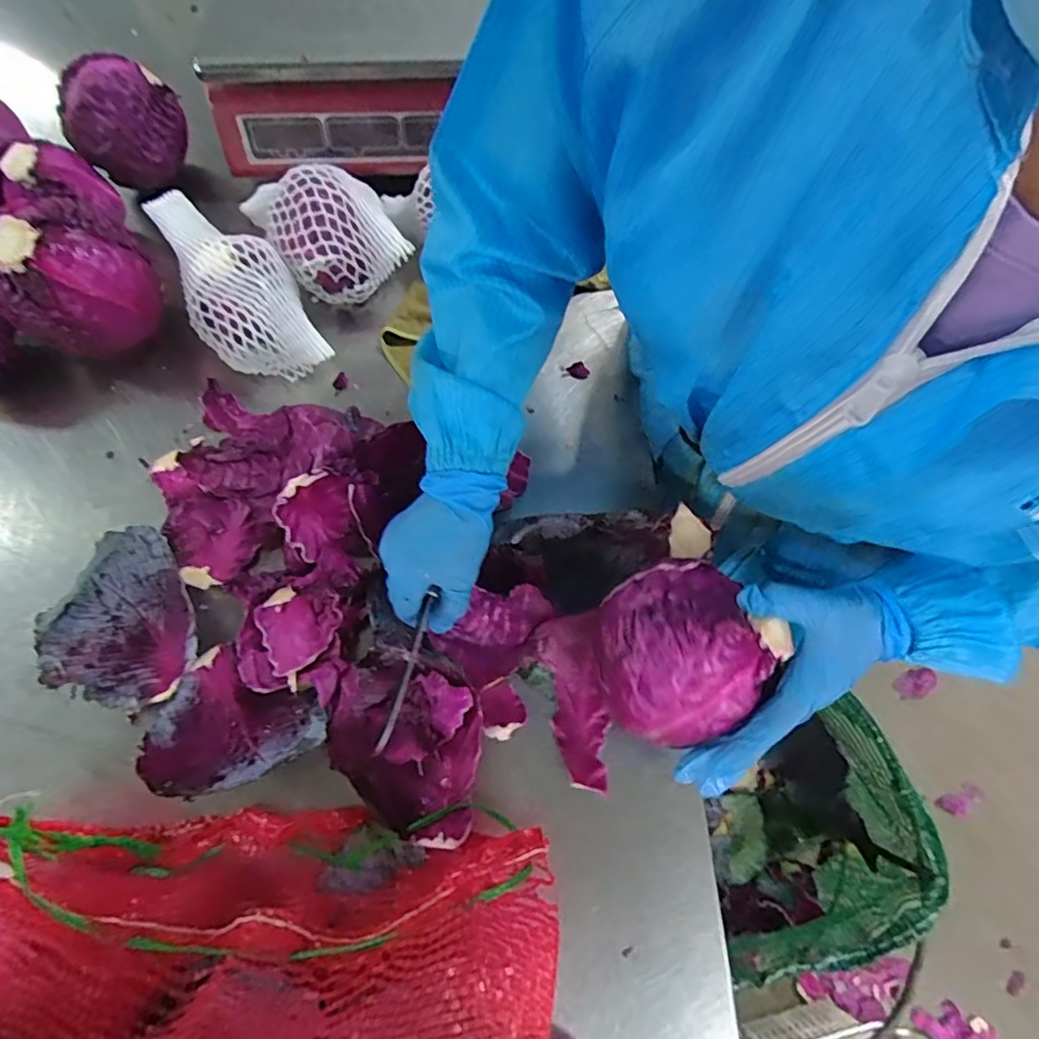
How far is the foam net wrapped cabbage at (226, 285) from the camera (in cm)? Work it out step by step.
Edges: (179, 190), (282, 378)
Real span ≈ 19.1 cm
Span in pixels = √((282 - 179)² + (378 - 190)²) = 214 px
Focal length ≈ 580 px
Distance = focal length × real span / span in pixels = 580 × 19.1 / 214 = 51.8 cm
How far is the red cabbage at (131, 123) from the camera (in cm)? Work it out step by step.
Edges: (123, 56), (123, 187)
Real span ≈ 12.6 cm
Span in pixels = 187 - 56 = 131 px
Distance = focal length × real span / span in pixels = 580 × 12.6 / 131 = 55.8 cm
